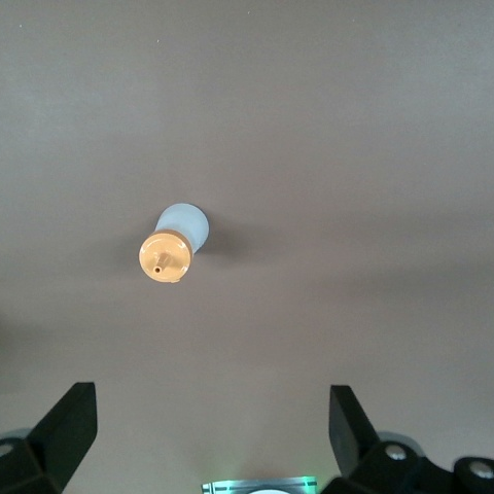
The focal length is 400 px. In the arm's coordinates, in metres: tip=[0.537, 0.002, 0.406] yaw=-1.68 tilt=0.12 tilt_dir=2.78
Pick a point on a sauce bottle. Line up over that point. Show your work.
Sauce bottle: at (169, 247)
Spot straight below the gripper: (240, 225)
Gap right in the image: about -0.069 m
Gap up in the image: about 0.006 m, ignoring height (the point only appears below the landing spot because of the viewpoint)
Image right, in the arm's axes = (cos(yaw), sin(yaw)) = (cos(-1.68), sin(-1.68)) = (-0.109, -0.994)
Image up, in the arm's axes = (-sin(yaw), cos(yaw)) = (0.994, -0.109)
Move = gap right * image right + gap up * image up = -0.069 * (-0.109, -0.994) + 0.006 * (0.994, -0.109) = (0.013, 0.068) m
Goal = tip + move = (0.537, 0.002) + (0.013, 0.068) = (0.550, 0.070) m
Distance to move = sqrt(0.013^2 + 0.068^2) = 0.069 m
Lined up already (within 0.02 m)? 0.069 >= 0.02, so no
